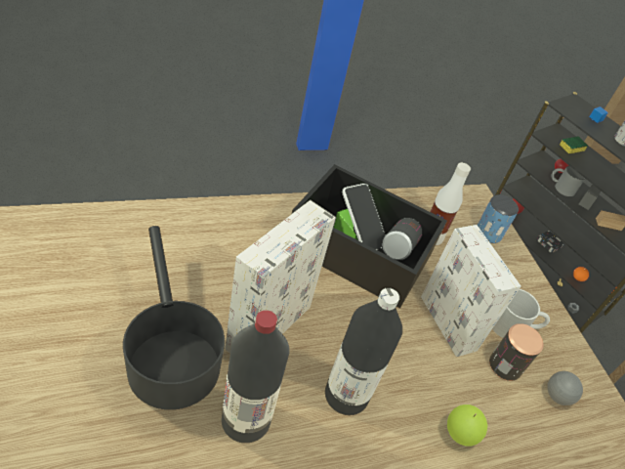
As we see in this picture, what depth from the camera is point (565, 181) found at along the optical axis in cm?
224.1

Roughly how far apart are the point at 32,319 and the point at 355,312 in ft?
2.011

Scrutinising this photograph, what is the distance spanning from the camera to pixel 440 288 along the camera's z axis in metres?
1.247

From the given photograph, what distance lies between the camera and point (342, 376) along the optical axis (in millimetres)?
1028

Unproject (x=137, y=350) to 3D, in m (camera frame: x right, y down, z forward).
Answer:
(-0.324, 0.215, 1.118)

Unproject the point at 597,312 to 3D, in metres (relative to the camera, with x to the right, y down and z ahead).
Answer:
(1.133, 0.309, 2.275)

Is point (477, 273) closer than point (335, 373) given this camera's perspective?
No

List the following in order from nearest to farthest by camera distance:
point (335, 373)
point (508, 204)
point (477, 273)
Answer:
point (335, 373) < point (477, 273) < point (508, 204)

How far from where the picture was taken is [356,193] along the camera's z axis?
1322 millimetres

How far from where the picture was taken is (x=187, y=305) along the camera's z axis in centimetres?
110.3

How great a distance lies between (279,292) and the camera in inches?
41.05

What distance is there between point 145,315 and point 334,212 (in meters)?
0.561

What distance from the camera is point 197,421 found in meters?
1.047

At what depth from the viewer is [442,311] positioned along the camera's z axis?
125.3cm

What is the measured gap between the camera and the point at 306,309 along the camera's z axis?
48.79 inches

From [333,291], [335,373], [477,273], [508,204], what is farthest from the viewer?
[508,204]

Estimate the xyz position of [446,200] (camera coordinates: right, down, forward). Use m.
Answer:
(0.312, -0.078, 1.352)

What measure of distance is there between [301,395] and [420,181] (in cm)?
193.4

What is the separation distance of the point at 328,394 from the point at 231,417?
0.199m

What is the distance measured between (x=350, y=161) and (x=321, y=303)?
1700 mm

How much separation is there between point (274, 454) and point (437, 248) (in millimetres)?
661

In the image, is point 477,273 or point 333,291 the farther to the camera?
point 333,291
